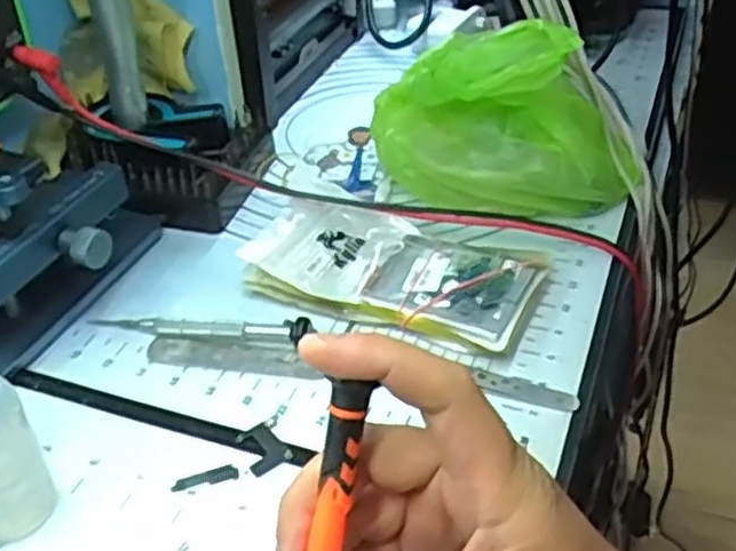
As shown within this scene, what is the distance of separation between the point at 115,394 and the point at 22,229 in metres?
0.092

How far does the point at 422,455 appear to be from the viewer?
0.275m

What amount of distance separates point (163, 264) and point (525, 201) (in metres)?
0.215

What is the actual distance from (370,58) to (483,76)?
25.3 centimetres

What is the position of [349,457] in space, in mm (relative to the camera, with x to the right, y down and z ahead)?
(-6, 57, 261)

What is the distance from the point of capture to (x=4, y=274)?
401mm

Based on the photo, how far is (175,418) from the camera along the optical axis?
15.93 inches

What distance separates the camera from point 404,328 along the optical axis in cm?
43.8

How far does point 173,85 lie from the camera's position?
1.909ft

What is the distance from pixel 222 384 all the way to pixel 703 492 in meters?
0.995

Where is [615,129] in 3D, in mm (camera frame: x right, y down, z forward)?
(155, -92, 524)

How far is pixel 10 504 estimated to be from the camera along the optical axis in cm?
35.1

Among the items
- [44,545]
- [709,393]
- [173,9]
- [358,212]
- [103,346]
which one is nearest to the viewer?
[44,545]

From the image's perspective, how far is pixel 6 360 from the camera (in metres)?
0.437

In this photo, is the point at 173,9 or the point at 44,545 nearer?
the point at 44,545

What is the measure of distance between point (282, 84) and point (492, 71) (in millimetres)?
215

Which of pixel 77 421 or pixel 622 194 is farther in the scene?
pixel 622 194

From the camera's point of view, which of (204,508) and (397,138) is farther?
(397,138)

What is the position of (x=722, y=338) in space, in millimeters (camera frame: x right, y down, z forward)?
(631, 113, 1477)

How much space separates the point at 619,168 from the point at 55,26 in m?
0.376

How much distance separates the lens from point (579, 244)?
48.0 centimetres

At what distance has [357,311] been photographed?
0.446 metres

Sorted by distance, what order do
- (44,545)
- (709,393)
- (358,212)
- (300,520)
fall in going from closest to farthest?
(300,520) → (44,545) → (358,212) → (709,393)
